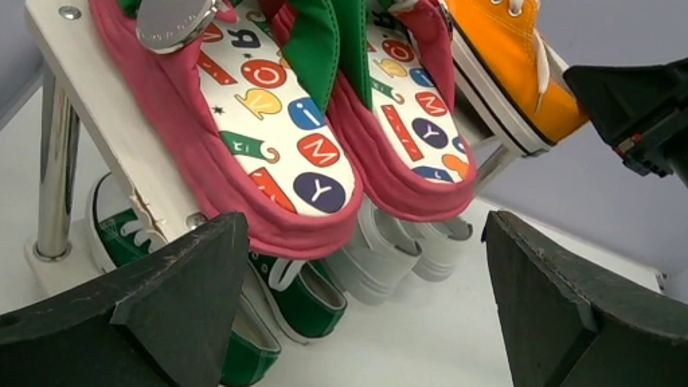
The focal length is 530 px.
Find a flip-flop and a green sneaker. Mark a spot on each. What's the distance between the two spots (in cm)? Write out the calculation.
Flip-flop: at (231, 98), depth ≈ 26.8 cm
Green sneaker: at (304, 297), depth ≈ 51.1 cm
Offset across the image ≈ 16.4 cm
Depth offset = 51.1 - 26.8 = 24.3 cm
Total distance = sqrt(offset across the image^2 + depth offset^2) = sqrt(16.4^2 + 24.3^2) = 29.3 cm
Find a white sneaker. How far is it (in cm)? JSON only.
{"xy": [380, 253], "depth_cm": 56.5}
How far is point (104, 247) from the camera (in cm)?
48.2
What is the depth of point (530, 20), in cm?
39.9
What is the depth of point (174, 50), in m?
0.242
